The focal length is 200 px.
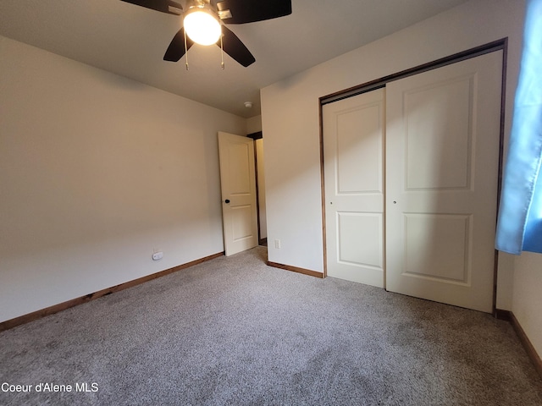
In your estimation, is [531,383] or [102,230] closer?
[531,383]

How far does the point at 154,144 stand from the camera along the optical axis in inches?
104

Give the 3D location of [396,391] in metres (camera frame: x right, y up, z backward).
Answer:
(0.64, -0.96, -1.04)

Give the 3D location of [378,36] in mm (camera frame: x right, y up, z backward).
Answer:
(986, 1519, -1863)

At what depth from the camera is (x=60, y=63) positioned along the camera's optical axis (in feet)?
6.38

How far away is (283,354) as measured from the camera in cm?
130

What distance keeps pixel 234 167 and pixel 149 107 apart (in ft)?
4.64

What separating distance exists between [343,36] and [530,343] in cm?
258

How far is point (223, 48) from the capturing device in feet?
5.25

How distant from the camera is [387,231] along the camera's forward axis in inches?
77.8

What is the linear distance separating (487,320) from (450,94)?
5.78 feet

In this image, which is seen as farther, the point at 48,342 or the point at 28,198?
the point at 28,198

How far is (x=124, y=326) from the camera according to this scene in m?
1.66

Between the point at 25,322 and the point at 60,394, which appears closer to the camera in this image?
the point at 60,394

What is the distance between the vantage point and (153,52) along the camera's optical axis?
1949mm

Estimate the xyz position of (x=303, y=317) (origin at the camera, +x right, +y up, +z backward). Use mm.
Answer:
(268, -944, -1679)

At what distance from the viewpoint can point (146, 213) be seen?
101 inches

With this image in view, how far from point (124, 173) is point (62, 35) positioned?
125 cm

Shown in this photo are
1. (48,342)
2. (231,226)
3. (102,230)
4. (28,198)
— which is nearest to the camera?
(48,342)

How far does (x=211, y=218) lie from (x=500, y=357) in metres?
3.17

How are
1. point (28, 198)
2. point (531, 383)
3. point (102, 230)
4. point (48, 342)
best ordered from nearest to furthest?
1. point (531, 383)
2. point (48, 342)
3. point (28, 198)
4. point (102, 230)

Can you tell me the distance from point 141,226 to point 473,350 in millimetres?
3178

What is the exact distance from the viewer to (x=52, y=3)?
1.42 m
